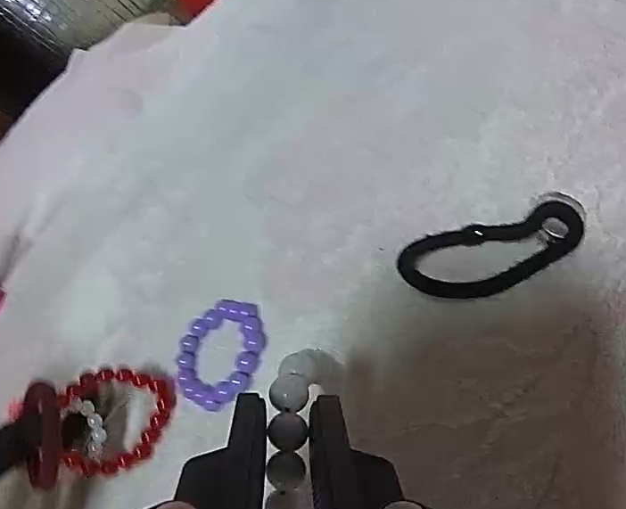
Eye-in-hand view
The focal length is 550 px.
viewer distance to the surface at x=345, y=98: 29.2 cm
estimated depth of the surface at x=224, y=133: 37.1 cm
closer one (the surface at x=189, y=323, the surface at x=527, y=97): the surface at x=527, y=97
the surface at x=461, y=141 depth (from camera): 22.1 cm
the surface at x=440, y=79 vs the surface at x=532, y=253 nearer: the surface at x=532, y=253
